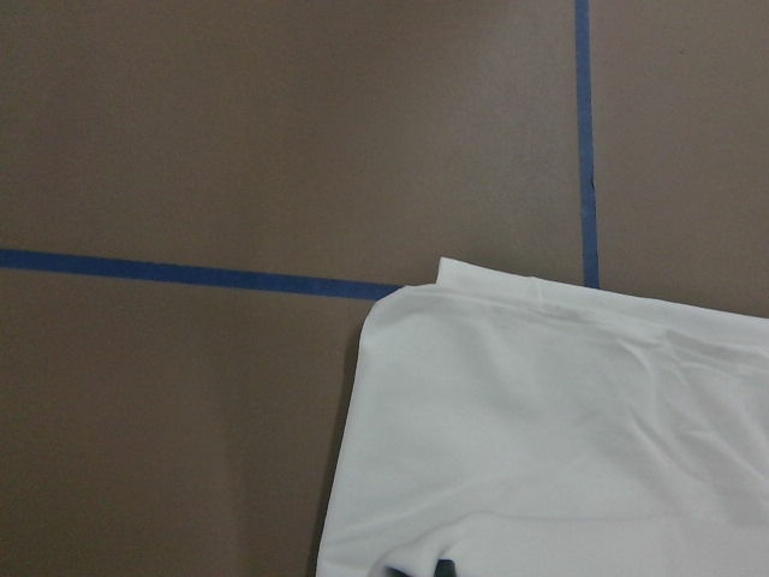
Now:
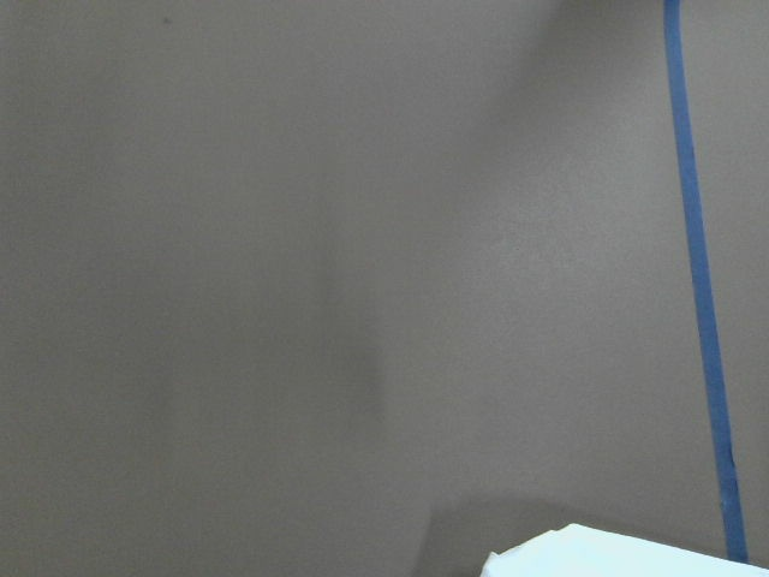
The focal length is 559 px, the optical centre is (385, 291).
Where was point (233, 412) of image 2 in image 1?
[202, 153]
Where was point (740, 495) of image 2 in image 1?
[599, 243]
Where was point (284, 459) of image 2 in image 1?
[241, 188]
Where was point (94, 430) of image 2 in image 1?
[94, 157]
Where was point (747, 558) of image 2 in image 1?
[600, 286]
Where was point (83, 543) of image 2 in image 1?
[85, 234]
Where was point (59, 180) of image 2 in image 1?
out of view
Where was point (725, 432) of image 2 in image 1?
[592, 197]
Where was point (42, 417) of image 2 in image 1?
[54, 145]
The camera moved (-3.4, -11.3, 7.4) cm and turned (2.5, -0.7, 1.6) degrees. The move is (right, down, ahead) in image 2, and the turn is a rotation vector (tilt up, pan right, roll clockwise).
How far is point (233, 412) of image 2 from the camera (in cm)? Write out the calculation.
Same point in image 1: (202, 153)
Lens distortion: small
Without the rotation = (202, 153) rotated by (-2.5, 0.7, -1.6) degrees = (208, 184)
Disparity in y = 184 - 412 = -228 px
Pixels from centre = 184 - 291 = -107 px
Depth = (focal length * move down - pixels from centre * move ahead) / disparity = (559 * (-11.3) - (-107) * 7.4) / (-228) = (-6316.7 - (-791.8)) / (-228) = -5524.9 / (-228) = 24.2 cm
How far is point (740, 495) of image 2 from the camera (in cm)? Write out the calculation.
Same point in image 1: (599, 243)
Lens distortion: small
Without the rotation = (599, 243) rotated by (-2.5, 0.7, -1.6) degrees = (605, 261)
Disparity in y = 261 - 495 = -234 px
Pixels from centre = 261 - 291 = -30 px
Depth = (focal length * move down - pixels from centre * move ahead) / disparity = (559 * (-11.3) - (-30) * 7.4) / (-234) = (-6316.7 - (-222)) / (-234) = -6094.7 / (-234) = 26.0 cm
